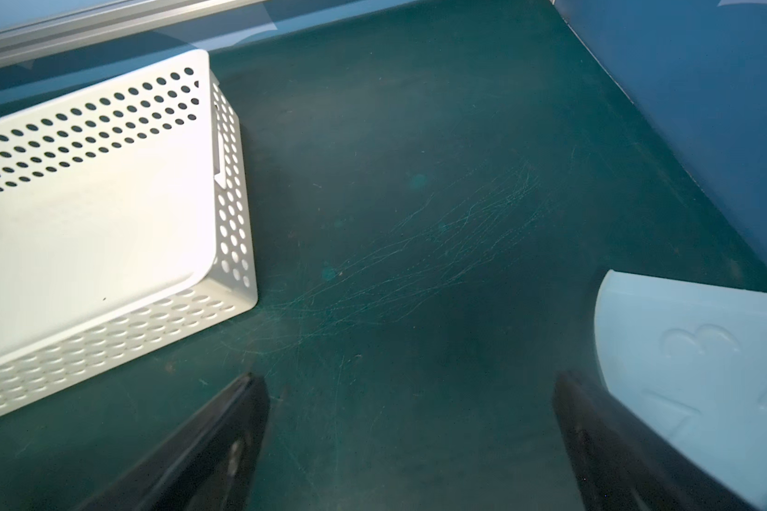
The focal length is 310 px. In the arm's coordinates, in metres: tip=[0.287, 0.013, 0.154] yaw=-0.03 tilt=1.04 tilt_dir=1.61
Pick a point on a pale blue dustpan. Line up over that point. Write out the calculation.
Pale blue dustpan: pixel (720, 378)
Where the gripper would land: (430, 421)
Offset right in the picture: about 0.198 m
Offset up in the picture: about 0.024 m
Picture right, in the arm's axes = (cos(yaw), sin(yaw)) = (cos(-0.03), sin(-0.03)) = (1.000, -0.030)
Picture up, in the arm's axes = (-sin(yaw), cos(yaw)) = (0.030, 1.000)
Move = offset right * picture right + offset up * picture up = 0.198 * (1.000, -0.030) + 0.024 * (0.030, 1.000) = (0.199, 0.018) m
Target = tip + move = (0.287, 0.013) + (0.199, 0.018) = (0.486, 0.031) m
Length of the move = sqrt(0.199^2 + 0.018^2) = 0.200 m
Lined up before moving (within 0.02 m)? 0.200 >= 0.02, so no
